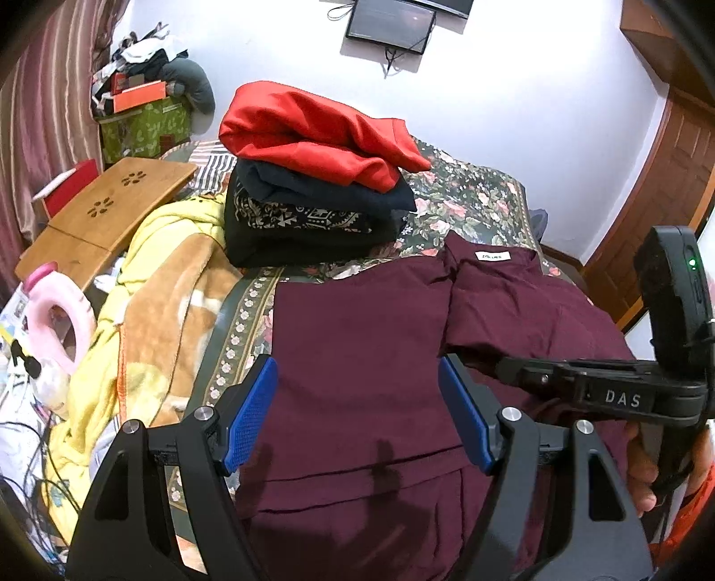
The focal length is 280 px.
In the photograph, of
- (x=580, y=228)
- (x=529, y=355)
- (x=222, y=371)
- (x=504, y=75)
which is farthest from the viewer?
(x=580, y=228)

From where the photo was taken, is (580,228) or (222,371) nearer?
(222,371)

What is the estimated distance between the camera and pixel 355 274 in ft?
1.306

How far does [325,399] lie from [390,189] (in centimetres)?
25.8

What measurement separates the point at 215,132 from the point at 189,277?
1.534 meters

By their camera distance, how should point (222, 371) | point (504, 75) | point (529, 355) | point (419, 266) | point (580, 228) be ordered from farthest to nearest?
point (580, 228)
point (504, 75)
point (419, 266)
point (222, 371)
point (529, 355)

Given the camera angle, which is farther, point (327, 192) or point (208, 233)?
point (208, 233)

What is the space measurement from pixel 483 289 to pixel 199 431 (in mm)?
335

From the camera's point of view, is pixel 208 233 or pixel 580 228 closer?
pixel 208 233

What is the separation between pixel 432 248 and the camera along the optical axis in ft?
1.380

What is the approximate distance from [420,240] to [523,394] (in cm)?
29.5

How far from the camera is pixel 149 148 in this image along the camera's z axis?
0.952m

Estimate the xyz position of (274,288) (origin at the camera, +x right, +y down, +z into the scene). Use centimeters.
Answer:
(-11.4, -0.1, 36.5)

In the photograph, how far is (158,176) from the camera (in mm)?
537

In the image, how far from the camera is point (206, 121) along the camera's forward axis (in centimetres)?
125.3

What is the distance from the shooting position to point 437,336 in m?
0.274

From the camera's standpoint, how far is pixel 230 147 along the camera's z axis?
242 mm

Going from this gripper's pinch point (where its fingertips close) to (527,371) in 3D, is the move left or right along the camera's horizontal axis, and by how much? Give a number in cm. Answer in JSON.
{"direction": "right", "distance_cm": 12.1}

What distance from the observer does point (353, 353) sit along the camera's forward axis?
0.257 metres

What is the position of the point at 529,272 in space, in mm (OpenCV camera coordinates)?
(275, -26, 376)

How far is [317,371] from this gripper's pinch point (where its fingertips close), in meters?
0.129

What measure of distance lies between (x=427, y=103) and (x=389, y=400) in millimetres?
1527

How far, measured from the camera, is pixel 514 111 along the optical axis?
3.774 ft

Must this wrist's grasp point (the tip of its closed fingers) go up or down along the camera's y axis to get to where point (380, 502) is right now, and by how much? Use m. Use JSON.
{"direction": "down", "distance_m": 0.104}

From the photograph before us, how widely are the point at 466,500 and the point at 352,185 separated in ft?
1.105

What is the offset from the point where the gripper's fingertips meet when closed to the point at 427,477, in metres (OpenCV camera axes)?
(0.047, 0.092, 0.018)

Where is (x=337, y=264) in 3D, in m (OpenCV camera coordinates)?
(-0.033, -0.040, 0.442)
